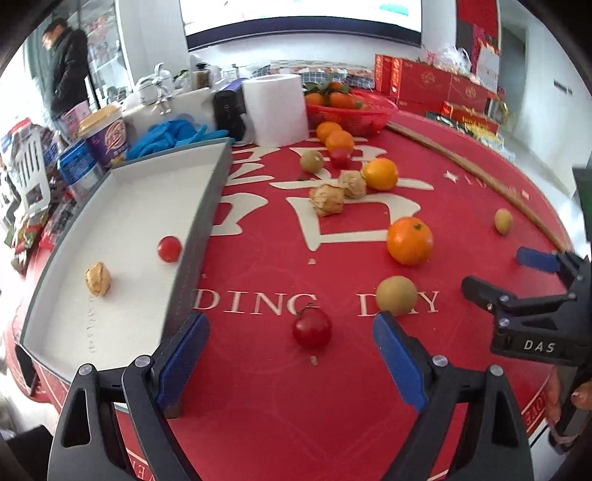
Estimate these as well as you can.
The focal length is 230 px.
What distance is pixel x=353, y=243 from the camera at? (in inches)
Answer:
7.0
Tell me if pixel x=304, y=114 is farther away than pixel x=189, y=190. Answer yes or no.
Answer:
Yes.
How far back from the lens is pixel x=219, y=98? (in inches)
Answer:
10.3
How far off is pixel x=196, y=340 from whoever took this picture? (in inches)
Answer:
3.6
